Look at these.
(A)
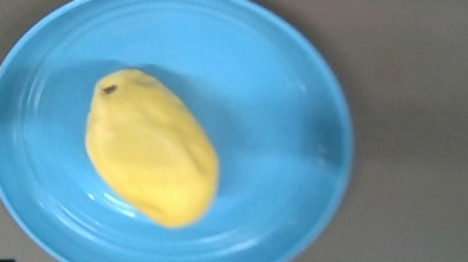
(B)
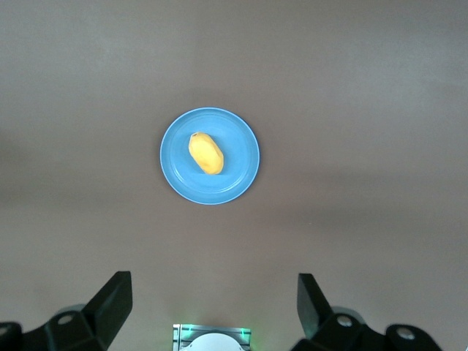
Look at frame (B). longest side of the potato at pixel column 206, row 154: 9 centimeters
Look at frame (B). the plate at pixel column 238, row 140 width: 20 centimeters
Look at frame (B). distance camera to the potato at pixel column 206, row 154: 53 centimeters
